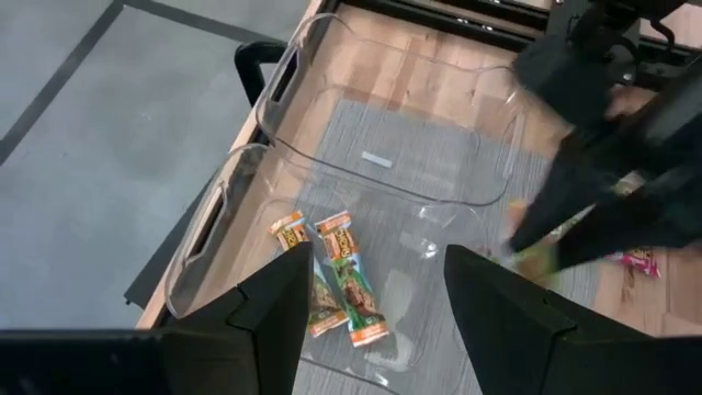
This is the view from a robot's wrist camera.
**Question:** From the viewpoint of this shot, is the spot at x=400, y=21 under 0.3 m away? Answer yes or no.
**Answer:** No

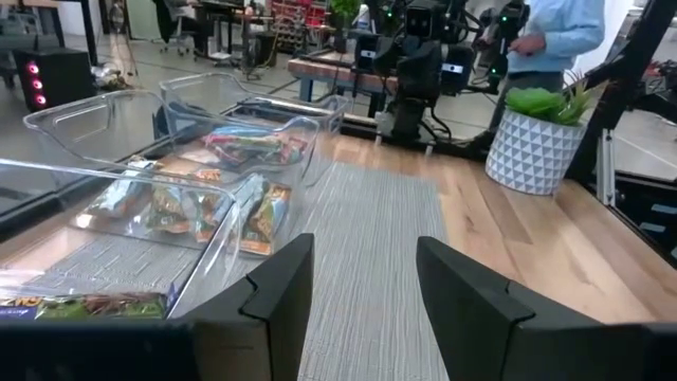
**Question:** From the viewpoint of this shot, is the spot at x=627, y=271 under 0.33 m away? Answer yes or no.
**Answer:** No

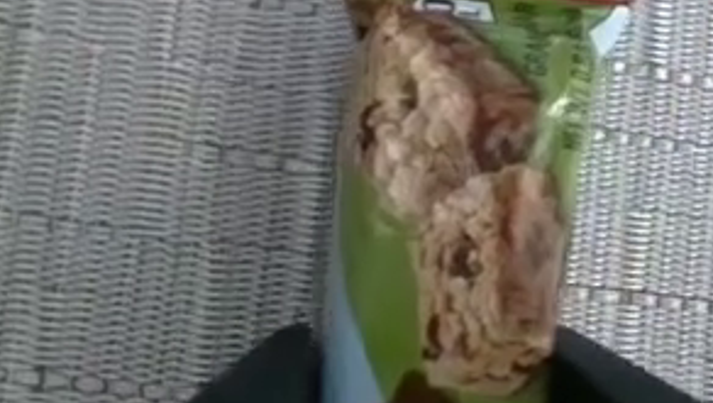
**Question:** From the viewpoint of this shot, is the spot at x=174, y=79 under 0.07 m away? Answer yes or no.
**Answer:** No

